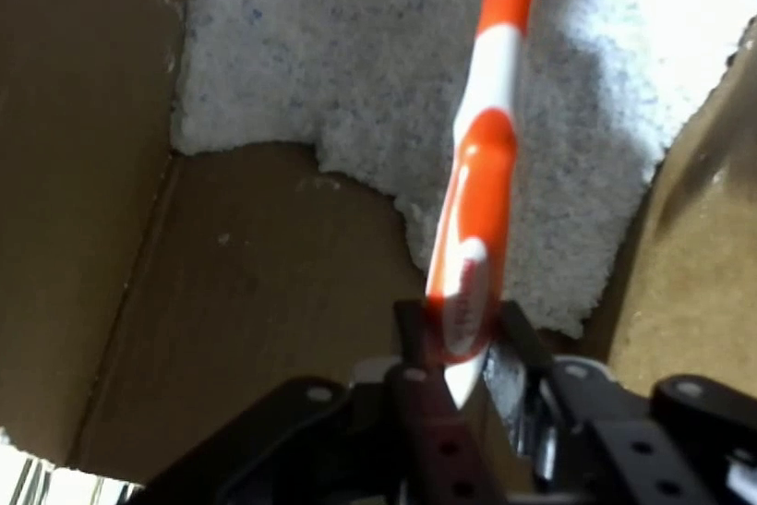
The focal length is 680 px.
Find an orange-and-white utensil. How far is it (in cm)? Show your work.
Position in the image: (464, 284)
Edges: (453, 158), (514, 166)
Size in pixels = sqrt((514 - 453)**2 + (166 - 158)**2) = 62 px
Actual size ~ 1.3 cm
Distance = focal length * actual size / size in pixels = 680 * 1.3 / 62 = 14.3 cm
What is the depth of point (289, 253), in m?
0.232
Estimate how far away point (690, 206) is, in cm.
20.7
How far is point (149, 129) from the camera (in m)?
0.206
